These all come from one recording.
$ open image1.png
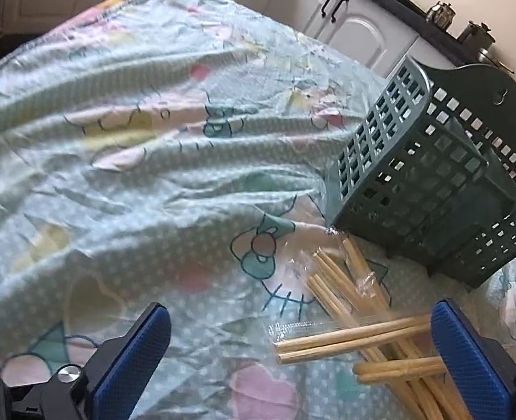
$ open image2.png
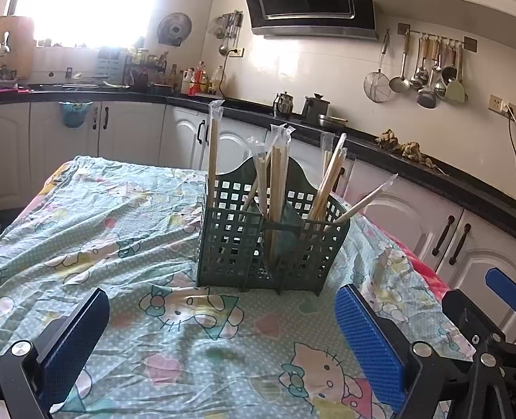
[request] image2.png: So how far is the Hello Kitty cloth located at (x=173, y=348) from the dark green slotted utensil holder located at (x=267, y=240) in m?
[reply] About 0.158 metres
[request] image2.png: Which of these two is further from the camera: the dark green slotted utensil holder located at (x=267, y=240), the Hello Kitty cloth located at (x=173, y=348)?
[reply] The dark green slotted utensil holder
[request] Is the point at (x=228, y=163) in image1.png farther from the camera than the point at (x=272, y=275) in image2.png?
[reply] No
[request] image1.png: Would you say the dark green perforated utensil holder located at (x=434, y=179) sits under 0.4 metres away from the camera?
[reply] Yes
